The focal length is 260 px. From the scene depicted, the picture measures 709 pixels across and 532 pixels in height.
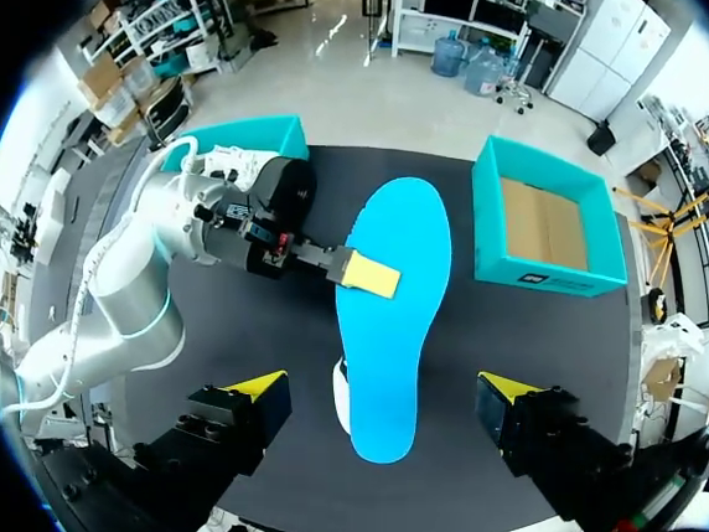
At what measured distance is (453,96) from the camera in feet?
5.74

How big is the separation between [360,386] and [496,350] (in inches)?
15.53

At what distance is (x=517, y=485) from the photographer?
351mm

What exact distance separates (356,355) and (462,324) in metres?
0.36

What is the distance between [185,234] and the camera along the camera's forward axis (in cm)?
22.2

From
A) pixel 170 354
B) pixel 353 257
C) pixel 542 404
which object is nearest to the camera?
pixel 542 404

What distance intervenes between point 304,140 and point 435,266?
518 millimetres

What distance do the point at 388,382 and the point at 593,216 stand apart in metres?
0.72

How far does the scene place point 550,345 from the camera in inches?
17.71

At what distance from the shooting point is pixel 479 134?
63.30 inches

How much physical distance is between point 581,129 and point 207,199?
10.366 feet

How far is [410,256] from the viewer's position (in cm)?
20.2

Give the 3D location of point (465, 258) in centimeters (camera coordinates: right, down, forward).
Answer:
(23.7, -1.8, 52.5)

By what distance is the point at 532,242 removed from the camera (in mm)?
520

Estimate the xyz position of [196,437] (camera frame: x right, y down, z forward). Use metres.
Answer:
(-0.043, 0.043, 0.048)

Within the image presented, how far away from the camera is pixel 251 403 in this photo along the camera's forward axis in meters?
0.07

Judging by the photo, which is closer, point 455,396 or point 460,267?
point 455,396

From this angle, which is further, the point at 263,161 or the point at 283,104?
the point at 283,104

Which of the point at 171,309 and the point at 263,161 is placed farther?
the point at 263,161

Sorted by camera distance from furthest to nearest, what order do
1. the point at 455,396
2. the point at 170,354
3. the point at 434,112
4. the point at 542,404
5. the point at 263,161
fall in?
the point at 434,112 → the point at 263,161 → the point at 455,396 → the point at 170,354 → the point at 542,404

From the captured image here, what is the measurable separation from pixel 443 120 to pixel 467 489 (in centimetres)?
208.1

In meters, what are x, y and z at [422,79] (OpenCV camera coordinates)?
(0.538, -1.667, 1.830)

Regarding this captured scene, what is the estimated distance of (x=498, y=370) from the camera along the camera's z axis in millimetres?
448
